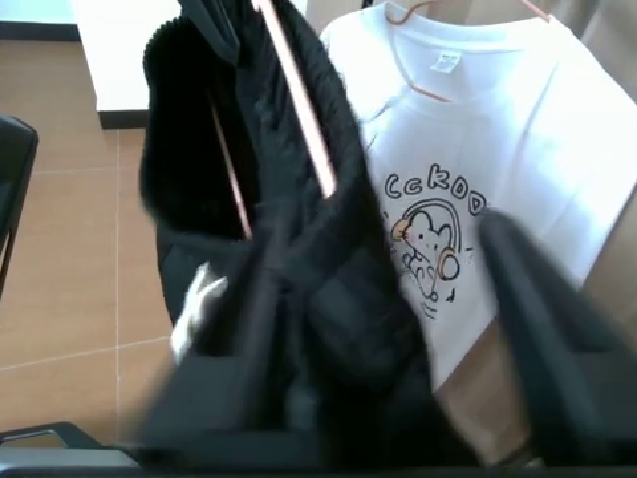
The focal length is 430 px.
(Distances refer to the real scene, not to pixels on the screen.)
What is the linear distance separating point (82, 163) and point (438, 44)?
5.427 feet

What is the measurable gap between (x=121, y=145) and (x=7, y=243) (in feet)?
5.376

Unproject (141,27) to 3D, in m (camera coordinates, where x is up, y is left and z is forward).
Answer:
(0.868, 0.721, 1.809)

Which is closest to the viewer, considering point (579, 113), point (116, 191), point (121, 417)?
point (579, 113)

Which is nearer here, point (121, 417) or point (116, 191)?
point (121, 417)

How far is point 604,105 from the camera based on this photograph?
51.4 centimetres

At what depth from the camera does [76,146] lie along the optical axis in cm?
186.2

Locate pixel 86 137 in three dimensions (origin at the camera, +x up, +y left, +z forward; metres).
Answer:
(0.437, 0.990, 1.921)

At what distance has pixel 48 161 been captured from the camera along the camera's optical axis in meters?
1.769

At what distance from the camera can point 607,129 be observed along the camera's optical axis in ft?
1.734

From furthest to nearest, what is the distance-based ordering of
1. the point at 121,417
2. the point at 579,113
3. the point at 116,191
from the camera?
the point at 116,191 > the point at 121,417 > the point at 579,113

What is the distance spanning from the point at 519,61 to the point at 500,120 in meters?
0.079

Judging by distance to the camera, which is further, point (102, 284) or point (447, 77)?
point (102, 284)

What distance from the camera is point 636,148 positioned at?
1.715ft

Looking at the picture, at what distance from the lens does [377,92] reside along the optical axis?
1.822ft

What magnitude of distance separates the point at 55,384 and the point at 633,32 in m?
1.448

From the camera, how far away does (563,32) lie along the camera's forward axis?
504 mm

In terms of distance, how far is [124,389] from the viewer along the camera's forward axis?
1203mm

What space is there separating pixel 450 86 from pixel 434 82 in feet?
0.082

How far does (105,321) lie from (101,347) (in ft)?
0.282

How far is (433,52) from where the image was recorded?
569 mm

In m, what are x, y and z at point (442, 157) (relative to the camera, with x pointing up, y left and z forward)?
(0.116, -0.177, 0.596)

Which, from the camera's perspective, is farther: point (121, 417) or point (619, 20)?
point (121, 417)
